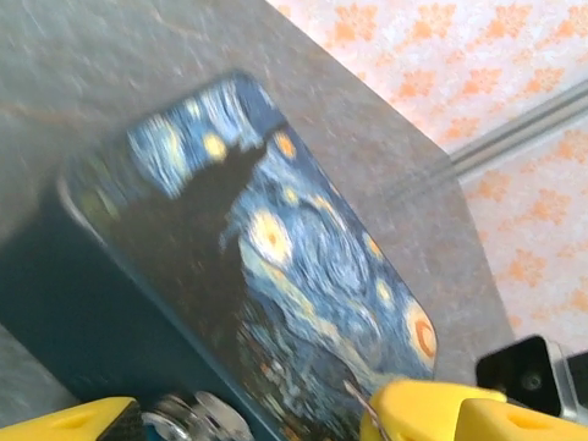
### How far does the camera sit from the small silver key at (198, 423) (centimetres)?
About 15.2 centimetres.

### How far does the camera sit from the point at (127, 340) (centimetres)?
About 14.5 centimetres.

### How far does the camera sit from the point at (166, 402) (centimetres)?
About 15.3 centimetres.

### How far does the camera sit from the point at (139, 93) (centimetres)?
About 27.8 centimetres.

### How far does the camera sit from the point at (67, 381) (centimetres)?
About 17.2 centimetres.

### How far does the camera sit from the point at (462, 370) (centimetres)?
About 44.9 centimetres.

